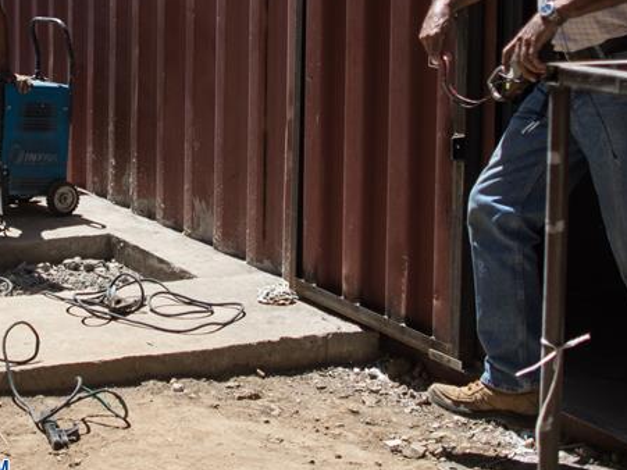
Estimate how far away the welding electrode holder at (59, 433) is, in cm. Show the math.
Edges: (41, 431), (79, 431)
True size ≈ 12.4 cm
Apparent size = 79 - 41 = 38 px
Focal length ≈ 1410 px
Depth = focal length · true size / apparent size = 1410 · 12.4 / 38 = 460.1 cm
